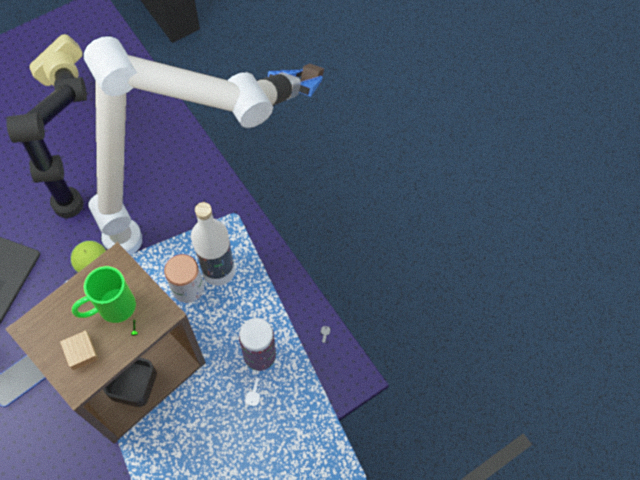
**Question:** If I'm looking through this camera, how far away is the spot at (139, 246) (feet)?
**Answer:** 5.8

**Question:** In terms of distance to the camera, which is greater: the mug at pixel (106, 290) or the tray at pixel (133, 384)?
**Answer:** tray

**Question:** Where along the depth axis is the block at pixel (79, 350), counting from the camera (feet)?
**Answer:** 4.3

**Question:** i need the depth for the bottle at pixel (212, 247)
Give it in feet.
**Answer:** 5.1

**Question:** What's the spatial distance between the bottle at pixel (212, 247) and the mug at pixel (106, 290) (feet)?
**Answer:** 0.8

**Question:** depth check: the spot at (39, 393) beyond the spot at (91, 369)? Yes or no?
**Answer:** yes

